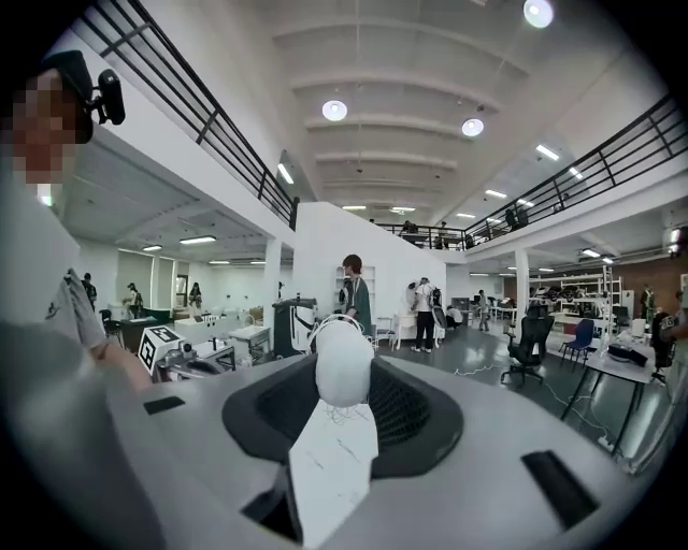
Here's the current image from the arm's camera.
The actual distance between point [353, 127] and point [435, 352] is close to six hundred sixty-one centimetres.
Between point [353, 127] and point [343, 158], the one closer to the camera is point [353, 127].
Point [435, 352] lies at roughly three hundred centimetres from the camera.
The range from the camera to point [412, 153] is four hundred eighty centimetres.
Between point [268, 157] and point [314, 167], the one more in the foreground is point [268, 157].
